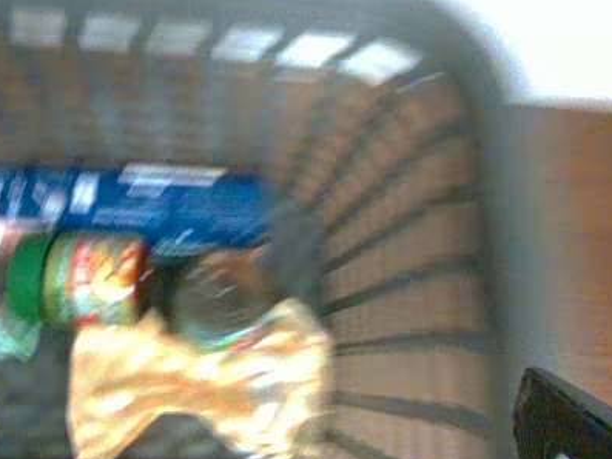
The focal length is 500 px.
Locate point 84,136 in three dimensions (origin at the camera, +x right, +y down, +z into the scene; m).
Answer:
(-0.160, -0.067, 0.343)

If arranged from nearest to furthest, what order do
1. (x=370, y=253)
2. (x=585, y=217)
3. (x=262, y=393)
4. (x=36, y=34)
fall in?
(x=36, y=34), (x=370, y=253), (x=262, y=393), (x=585, y=217)

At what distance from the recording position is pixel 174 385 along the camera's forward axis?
380 mm

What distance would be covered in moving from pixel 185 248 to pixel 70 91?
0.139 m

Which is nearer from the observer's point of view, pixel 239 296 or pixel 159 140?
pixel 159 140

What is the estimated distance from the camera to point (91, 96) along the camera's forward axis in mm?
298

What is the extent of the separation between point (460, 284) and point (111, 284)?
0.222 meters

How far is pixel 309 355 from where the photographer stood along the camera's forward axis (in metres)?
0.400

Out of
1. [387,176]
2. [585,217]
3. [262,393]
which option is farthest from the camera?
[585,217]

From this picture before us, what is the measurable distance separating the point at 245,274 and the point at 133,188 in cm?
11.0

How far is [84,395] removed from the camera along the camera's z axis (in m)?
0.369

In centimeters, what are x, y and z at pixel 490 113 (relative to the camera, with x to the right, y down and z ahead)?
(8.4, -5.4, 23.6)

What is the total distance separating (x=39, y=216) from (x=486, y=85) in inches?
11.82

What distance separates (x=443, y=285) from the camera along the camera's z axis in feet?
0.847

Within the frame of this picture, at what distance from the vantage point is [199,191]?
1.220 feet

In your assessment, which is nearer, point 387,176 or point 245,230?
point 387,176

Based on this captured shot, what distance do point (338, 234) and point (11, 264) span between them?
0.244 m

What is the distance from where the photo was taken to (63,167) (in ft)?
1.227

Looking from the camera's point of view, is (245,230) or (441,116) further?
(245,230)

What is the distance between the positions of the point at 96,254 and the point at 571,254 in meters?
0.458

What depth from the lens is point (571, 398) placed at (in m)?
0.090

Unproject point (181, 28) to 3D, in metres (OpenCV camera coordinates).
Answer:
(-0.064, -0.103, 0.247)

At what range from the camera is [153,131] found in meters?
0.341
